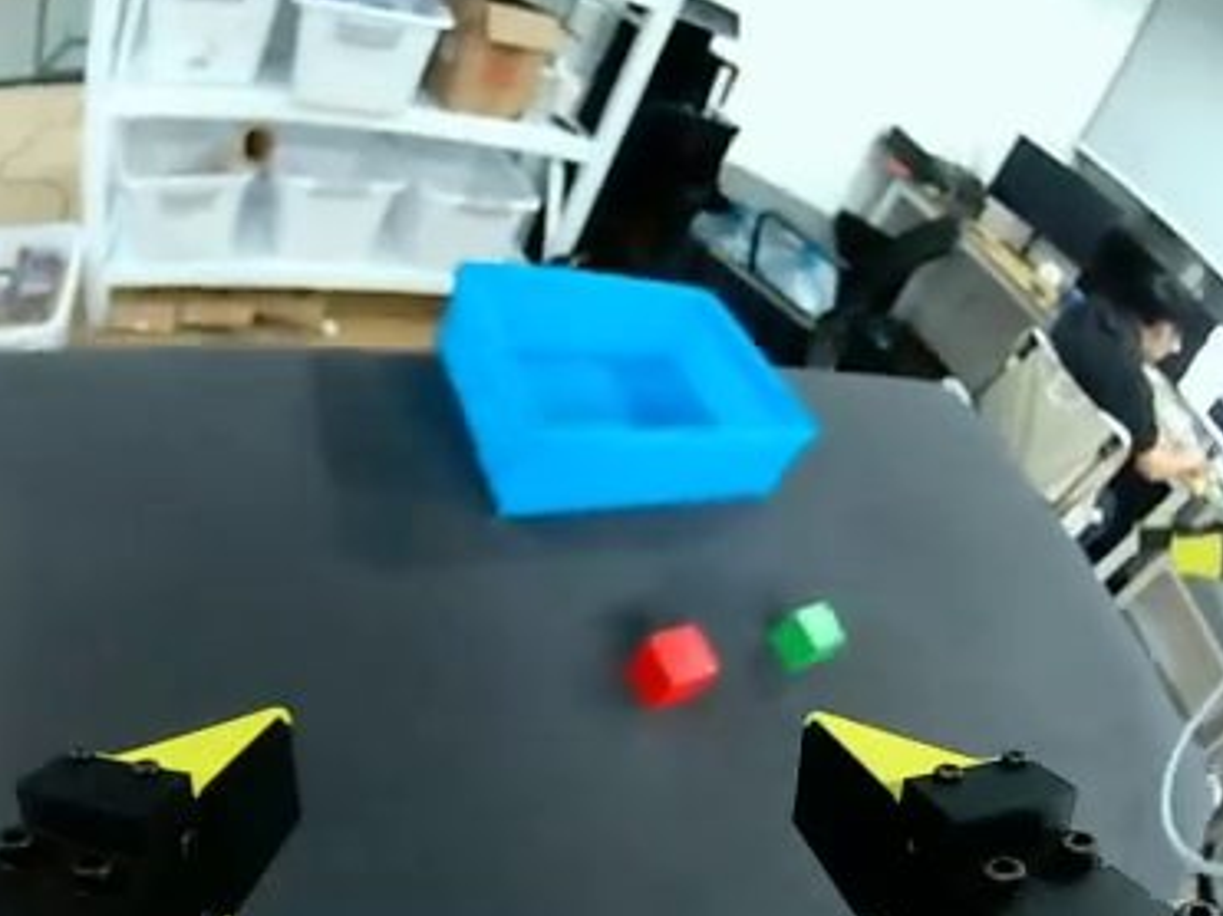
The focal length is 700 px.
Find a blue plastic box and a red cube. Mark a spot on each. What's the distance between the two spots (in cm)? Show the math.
Blue plastic box: pixel (608, 387), depth: about 53.2 cm
Red cube: pixel (674, 663), depth: about 33.9 cm
Gap across the image: about 16.2 cm
Depth gap = 53.2 - 33.9 = 19.3 cm
Straight-line distance = sqrt(gap across the image^2 + depth gap^2) = sqrt(16.2^2 + 19.3^2) = 25.2 cm
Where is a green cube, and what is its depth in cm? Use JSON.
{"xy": [805, 634], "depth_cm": 39.1}
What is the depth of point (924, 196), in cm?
236.8
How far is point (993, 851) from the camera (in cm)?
5.2
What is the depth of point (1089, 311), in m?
1.57
